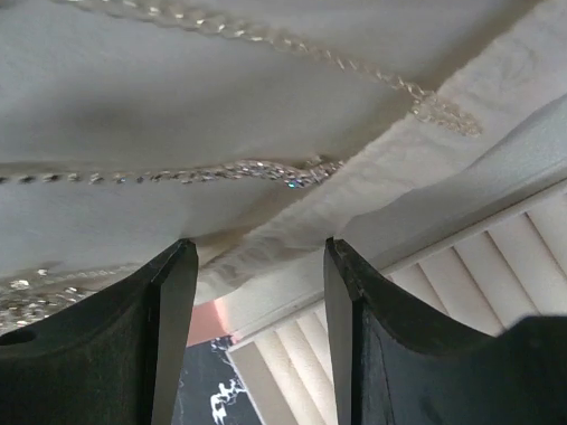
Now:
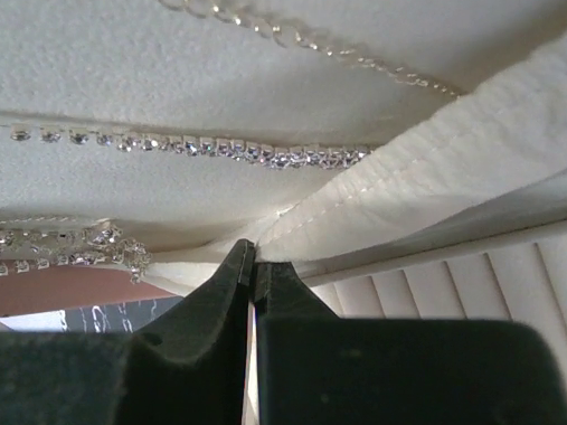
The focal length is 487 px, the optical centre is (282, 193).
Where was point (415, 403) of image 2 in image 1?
on the gripper
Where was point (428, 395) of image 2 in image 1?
on the gripper
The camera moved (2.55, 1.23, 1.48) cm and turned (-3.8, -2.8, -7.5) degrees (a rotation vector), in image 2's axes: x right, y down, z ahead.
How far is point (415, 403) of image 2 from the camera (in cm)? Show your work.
Same point in image 1: it moves with the camera, so can't triangulate
Estimated depth ≈ 3.0 cm
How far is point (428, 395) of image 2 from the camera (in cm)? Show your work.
Same point in image 1: it moves with the camera, so can't triangulate
Estimated depth ≈ 3.1 cm
